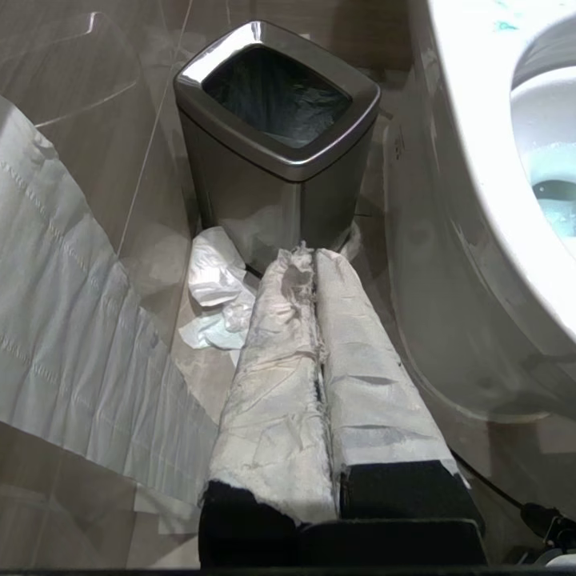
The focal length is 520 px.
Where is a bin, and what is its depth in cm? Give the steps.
Location: (277, 105)
Edge pixels: (189, 161), (373, 121)
Size in pixels = sqrt((373 - 189)^2 + (161 - 121)^2) = 188 px
True size ≈ 24.8 cm
Distance from the camera = focal length * true size / size in pixels = 520 * 24.8 / 188 = 68.6 cm
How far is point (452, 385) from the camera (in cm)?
67.1
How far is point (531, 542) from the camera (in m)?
0.642
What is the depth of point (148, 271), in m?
0.671
